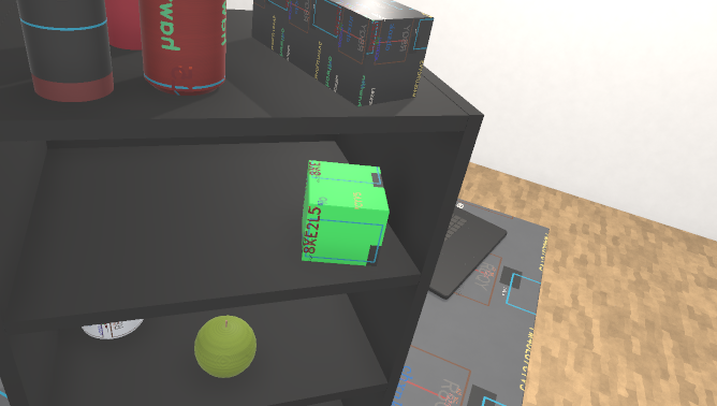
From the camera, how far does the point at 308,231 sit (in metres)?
0.54

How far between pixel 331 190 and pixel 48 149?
40.4 cm

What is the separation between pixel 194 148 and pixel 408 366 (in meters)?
0.56

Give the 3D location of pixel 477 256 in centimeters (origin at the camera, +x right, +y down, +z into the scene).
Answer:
(28.8, 13.0, 128.2)

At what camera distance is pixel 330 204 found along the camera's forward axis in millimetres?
529

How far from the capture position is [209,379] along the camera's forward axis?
64.0cm

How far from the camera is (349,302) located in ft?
2.62

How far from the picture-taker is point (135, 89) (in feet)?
1.36

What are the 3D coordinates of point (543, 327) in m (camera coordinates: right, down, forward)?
(0.831, 0.558, 2.381)

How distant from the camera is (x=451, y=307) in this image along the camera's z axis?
113.1 centimetres

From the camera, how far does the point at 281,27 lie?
521mm

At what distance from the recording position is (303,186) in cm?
69.3

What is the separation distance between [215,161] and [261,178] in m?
0.07

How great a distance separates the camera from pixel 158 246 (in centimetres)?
54.6

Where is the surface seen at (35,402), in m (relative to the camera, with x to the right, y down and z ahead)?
(-0.336, 0.207, 0.519)
